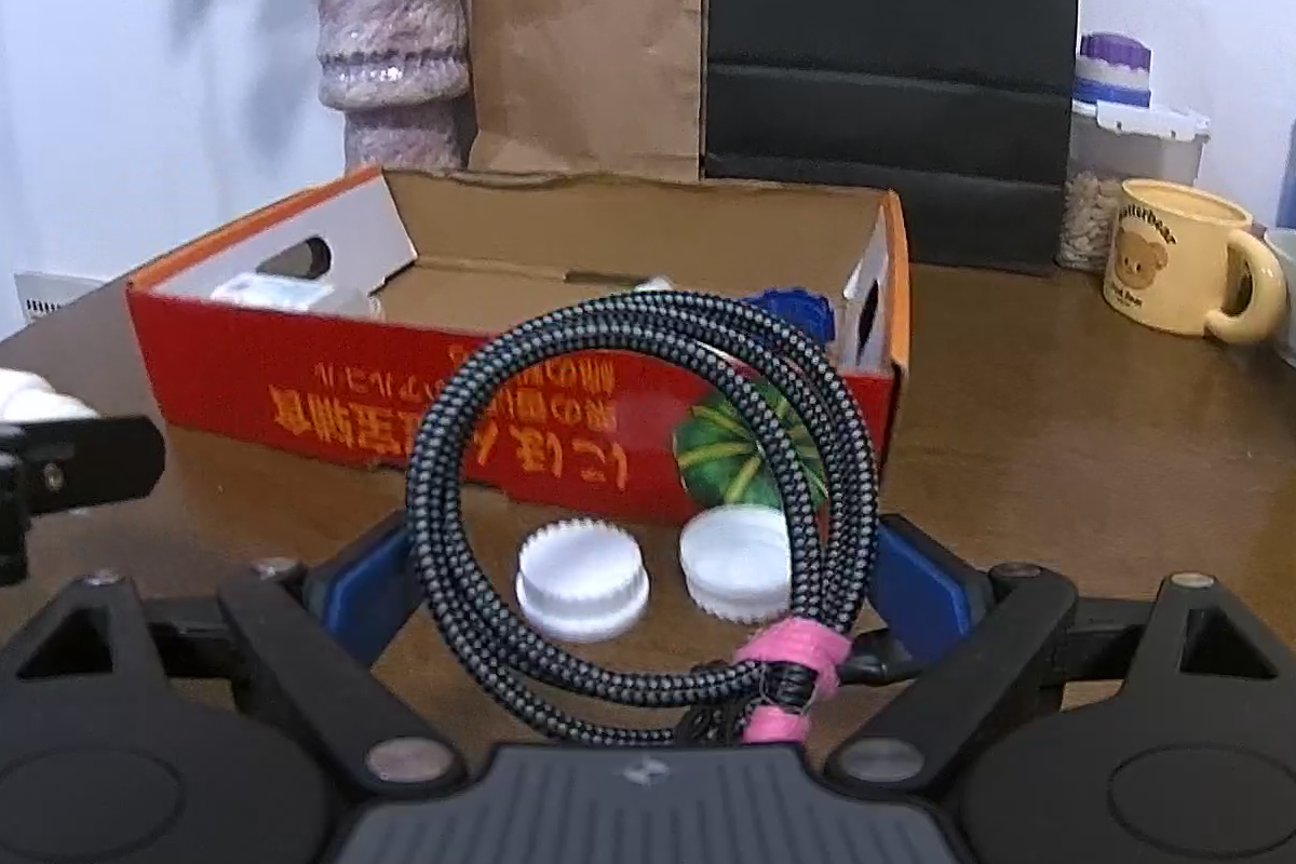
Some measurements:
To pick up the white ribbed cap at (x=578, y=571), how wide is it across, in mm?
39 millimetres

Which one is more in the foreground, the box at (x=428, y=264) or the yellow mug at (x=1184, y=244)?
The yellow mug

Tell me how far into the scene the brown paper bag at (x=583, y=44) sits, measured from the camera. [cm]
59.2 centimetres

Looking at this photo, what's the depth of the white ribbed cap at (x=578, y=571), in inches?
9.1 inches

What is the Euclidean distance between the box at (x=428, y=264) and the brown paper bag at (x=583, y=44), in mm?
215 millimetres

